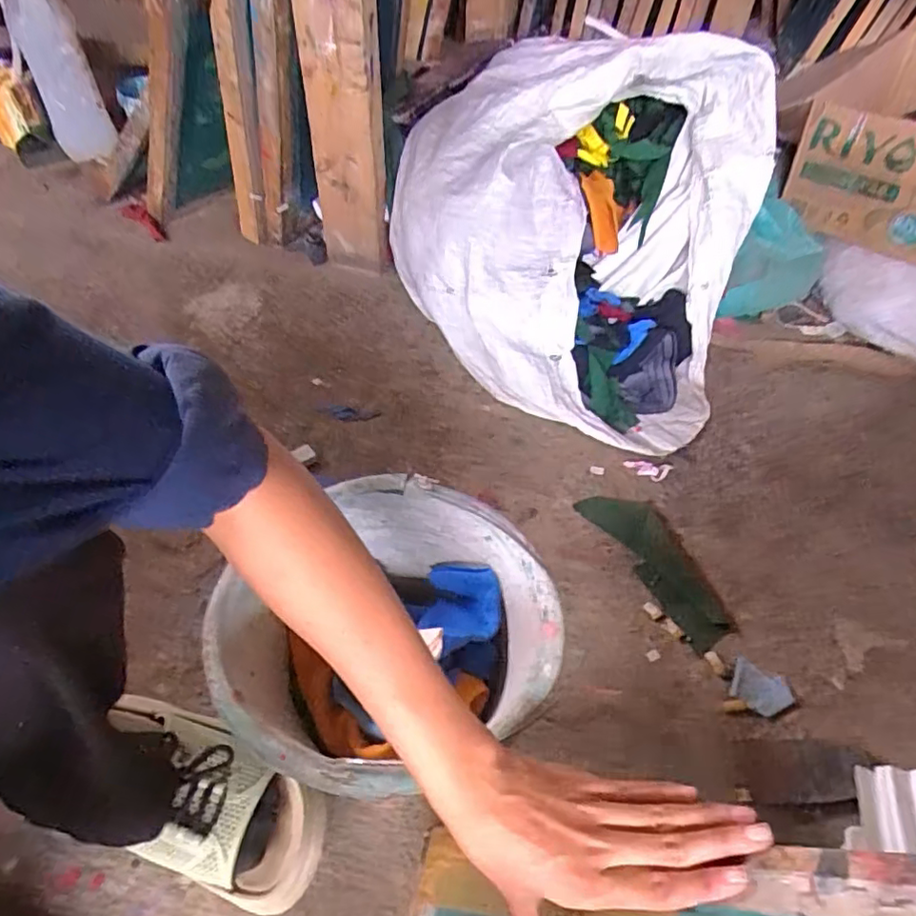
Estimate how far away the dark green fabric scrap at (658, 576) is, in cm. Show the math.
Edge pixels: (597, 496), (720, 640)
True span ≈ 21.1 cm
Span in the image = √((720 - 597)² + (640 - 496)²) = 189 px
Focal length ≈ 590 px
Distance = focal length · true span / span in the image = 590 · 21.1 / 189 = 65.9 cm
